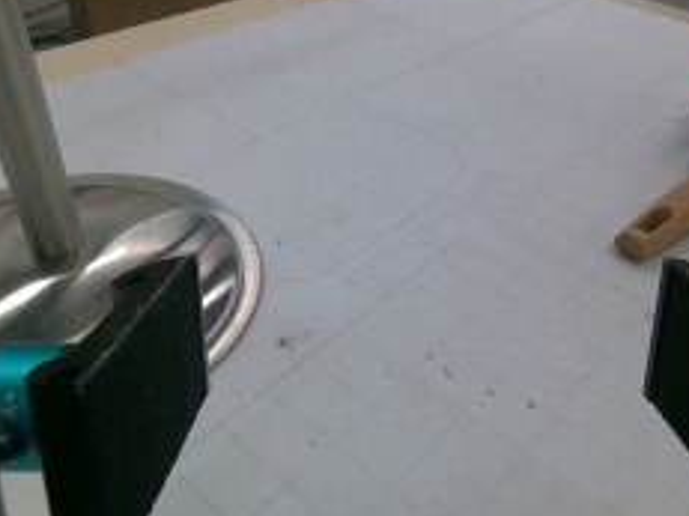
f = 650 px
### Depth to the spot at (252, 389), please.
21.5 cm

### Which object has the greater depth, the spot at (481, 332) or the spot at (177, 380)?
the spot at (481, 332)

### Camera distance of the spot at (19, 323)?
22.0 cm

### Is the spot at (428, 87) in front of the spot at (156, 395), as seen from the camera? Return a boolean.
false

### How far is the spot at (222, 147) from where the picture was taken?
33.5 cm

